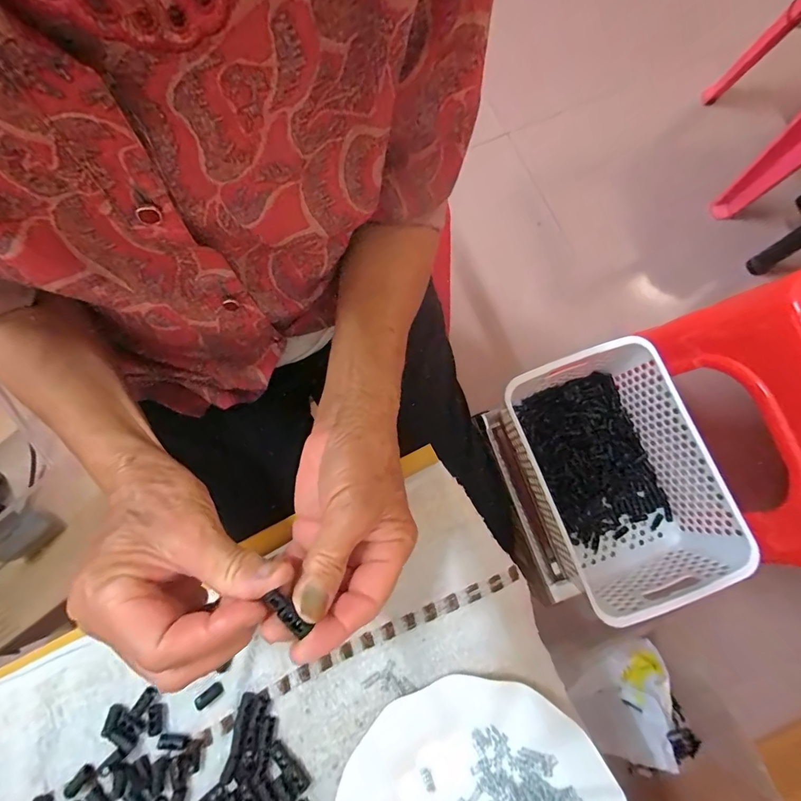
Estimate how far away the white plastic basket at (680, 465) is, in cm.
55.9
